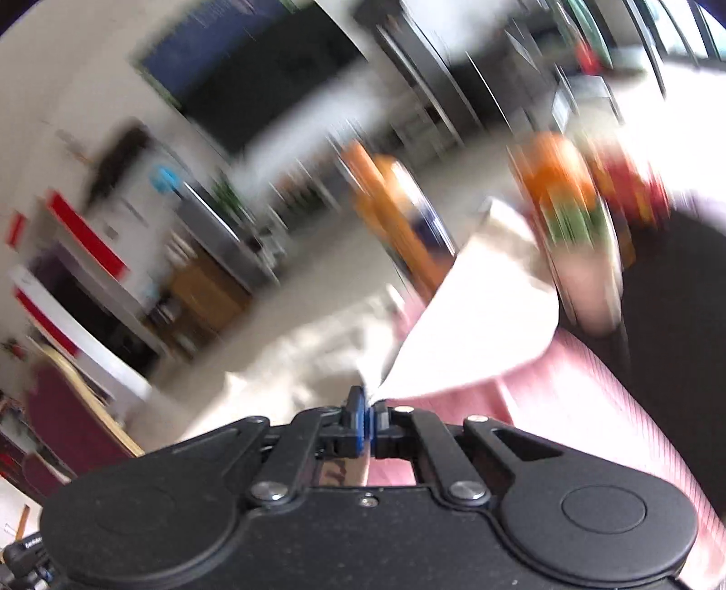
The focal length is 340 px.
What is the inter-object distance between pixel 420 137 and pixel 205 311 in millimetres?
2074

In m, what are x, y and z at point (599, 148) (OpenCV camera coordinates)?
(0.359, -0.257, 0.392)

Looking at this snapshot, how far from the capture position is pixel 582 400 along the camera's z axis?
0.30 meters

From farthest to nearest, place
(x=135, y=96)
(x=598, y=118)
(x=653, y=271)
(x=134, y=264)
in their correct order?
(x=134, y=264)
(x=135, y=96)
(x=598, y=118)
(x=653, y=271)

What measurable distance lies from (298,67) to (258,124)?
0.50 m

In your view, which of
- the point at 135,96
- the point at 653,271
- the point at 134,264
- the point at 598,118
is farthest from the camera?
the point at 134,264

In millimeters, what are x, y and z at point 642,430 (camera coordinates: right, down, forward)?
(263, 113, 232)

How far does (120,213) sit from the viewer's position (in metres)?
2.17

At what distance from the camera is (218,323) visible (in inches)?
99.07

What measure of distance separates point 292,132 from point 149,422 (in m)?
2.76

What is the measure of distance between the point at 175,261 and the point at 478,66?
2.53m

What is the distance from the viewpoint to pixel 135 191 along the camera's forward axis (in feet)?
6.92

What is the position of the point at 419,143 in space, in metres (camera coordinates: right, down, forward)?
(0.359, -1.205, 2.181)

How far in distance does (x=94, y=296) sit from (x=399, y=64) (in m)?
3.65

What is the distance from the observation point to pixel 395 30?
169.2 centimetres

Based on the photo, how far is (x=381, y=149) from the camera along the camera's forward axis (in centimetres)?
230.3

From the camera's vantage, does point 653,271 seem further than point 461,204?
No

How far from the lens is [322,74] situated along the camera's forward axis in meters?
1.92

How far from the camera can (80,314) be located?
2742 mm

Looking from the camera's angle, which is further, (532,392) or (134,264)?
(134,264)

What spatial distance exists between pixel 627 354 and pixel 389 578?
0.38m

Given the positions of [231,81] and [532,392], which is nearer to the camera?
[532,392]

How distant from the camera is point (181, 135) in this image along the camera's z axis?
1990 millimetres
